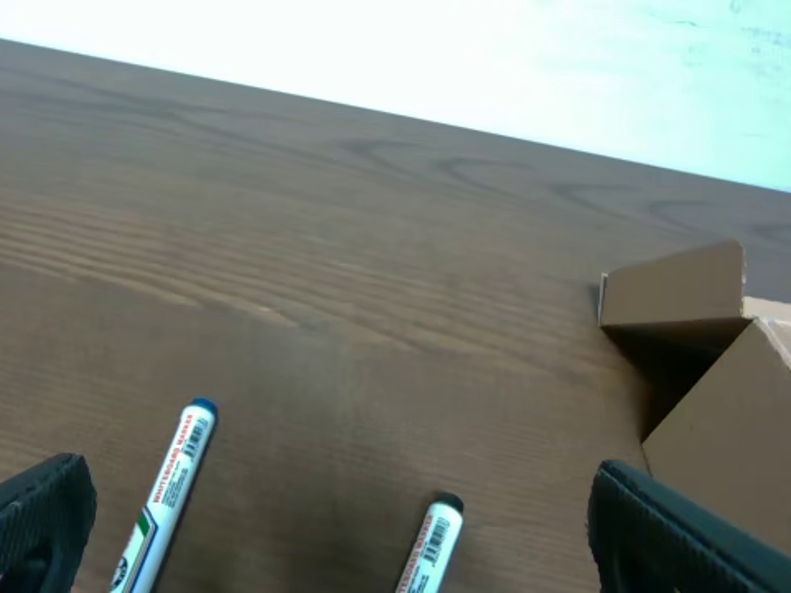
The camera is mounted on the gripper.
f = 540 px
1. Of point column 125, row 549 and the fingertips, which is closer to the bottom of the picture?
Point column 125, row 549.
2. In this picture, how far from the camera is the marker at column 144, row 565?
8.0 inches.
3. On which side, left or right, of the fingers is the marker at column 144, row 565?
Left.
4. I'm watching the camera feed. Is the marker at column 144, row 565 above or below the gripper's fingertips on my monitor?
Below.
